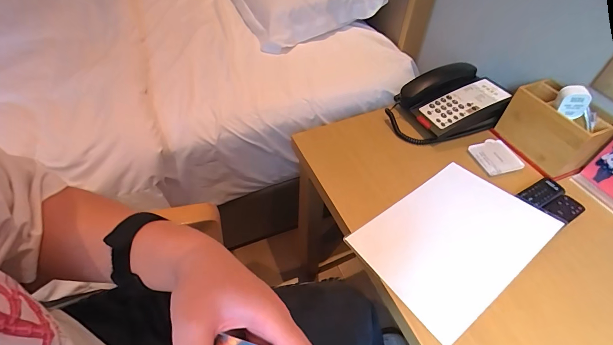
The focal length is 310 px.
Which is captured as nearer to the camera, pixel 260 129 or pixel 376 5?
pixel 260 129

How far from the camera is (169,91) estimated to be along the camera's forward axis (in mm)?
845

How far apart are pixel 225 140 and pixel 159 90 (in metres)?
0.26

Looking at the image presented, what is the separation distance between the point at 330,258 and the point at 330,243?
0.12 m

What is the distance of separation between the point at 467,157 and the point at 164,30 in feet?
3.34

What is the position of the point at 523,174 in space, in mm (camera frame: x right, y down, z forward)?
(437, 3, 633)

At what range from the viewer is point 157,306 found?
430 mm

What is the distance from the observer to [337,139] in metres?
0.71

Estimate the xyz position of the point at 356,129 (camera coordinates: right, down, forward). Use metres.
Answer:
(0.116, -0.100, 0.722)

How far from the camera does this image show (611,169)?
1.909 ft

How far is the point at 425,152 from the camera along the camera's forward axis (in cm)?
69.3

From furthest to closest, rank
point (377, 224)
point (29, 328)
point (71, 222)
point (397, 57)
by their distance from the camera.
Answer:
1. point (397, 57)
2. point (377, 224)
3. point (71, 222)
4. point (29, 328)

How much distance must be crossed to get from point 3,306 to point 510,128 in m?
0.83

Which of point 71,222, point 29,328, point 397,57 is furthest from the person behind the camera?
point 397,57

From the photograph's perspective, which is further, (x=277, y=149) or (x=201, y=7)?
(x=201, y=7)

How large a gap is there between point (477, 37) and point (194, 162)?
2.737 ft

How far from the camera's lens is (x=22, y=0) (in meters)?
1.02

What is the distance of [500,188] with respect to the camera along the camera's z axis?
23.55 inches

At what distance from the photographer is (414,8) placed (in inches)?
39.48

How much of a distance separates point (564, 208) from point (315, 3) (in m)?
0.83

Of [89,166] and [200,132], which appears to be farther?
[200,132]

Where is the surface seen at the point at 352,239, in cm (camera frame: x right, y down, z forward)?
(8.0, 11.7, 55.0)

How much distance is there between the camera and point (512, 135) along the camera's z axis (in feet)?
2.27
